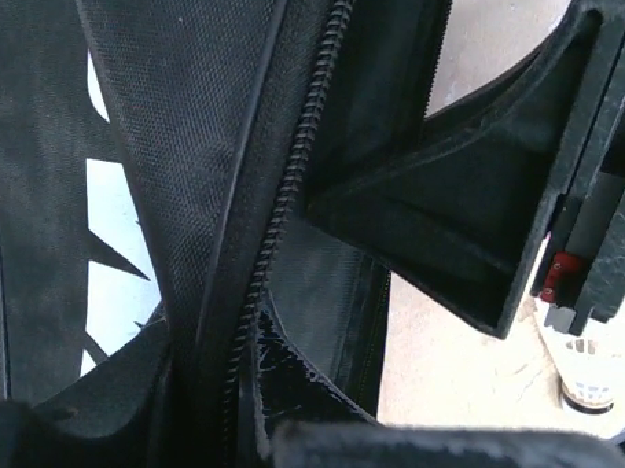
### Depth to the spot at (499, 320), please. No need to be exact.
It's roughly 0.18 meters from the lens.

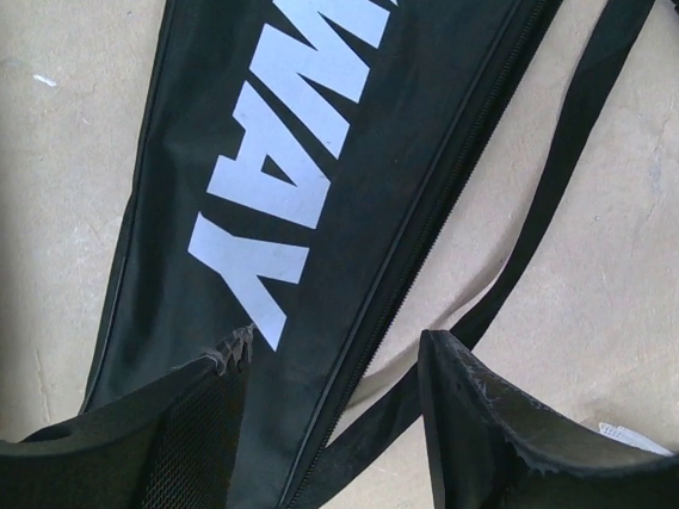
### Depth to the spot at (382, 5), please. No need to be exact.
It's roughly 0.22 meters from the lens.

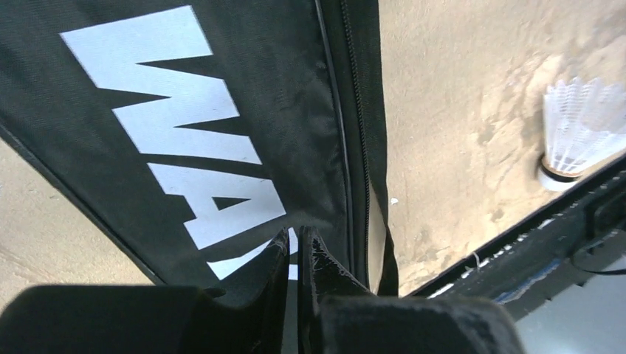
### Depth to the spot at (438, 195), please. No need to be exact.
It's roughly 0.23 meters from the lens.

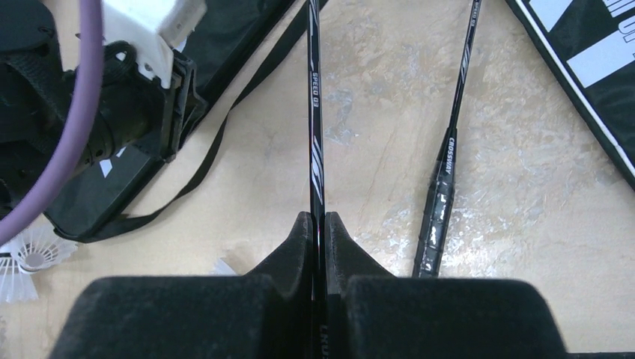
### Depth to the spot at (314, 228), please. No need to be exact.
It's roughly 0.12 meters from the lens.

